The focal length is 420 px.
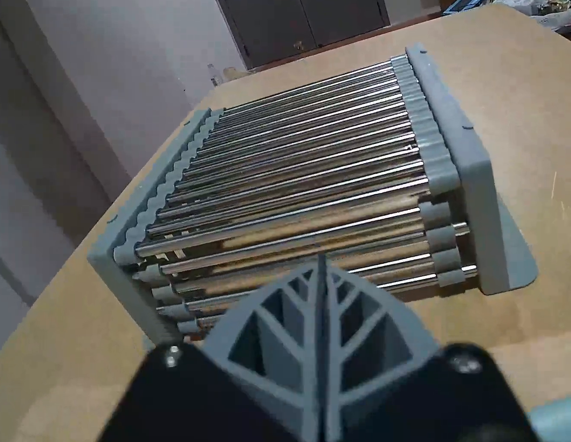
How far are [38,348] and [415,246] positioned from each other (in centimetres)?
31.9

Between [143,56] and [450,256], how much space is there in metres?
2.450

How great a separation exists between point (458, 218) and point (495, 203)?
23mm

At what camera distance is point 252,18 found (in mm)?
3993

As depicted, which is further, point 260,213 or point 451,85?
point 451,85

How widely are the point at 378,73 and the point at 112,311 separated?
29.9 cm

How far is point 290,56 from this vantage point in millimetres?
4163

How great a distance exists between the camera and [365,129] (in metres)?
0.266

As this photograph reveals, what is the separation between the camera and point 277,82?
72.1 centimetres

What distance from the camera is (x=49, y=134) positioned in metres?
1.842

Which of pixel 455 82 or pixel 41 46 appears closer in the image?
pixel 455 82

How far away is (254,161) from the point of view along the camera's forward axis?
0.289m

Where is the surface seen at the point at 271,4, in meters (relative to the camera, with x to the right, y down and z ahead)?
(-0.172, -2.120, 3.872)

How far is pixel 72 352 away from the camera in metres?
0.332

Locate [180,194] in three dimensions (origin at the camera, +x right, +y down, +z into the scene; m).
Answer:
(-0.072, -0.017, 0.287)

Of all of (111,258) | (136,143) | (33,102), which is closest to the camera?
(111,258)

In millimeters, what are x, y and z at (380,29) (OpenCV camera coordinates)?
(905, -1847, 3788)

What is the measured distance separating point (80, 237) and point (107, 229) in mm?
1852

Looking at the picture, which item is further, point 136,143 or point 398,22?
point 398,22

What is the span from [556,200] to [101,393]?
31.7cm

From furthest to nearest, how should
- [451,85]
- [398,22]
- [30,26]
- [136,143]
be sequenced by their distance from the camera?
[398,22] > [136,143] > [30,26] > [451,85]

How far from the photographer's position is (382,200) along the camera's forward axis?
0.670 feet

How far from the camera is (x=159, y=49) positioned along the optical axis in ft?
8.021
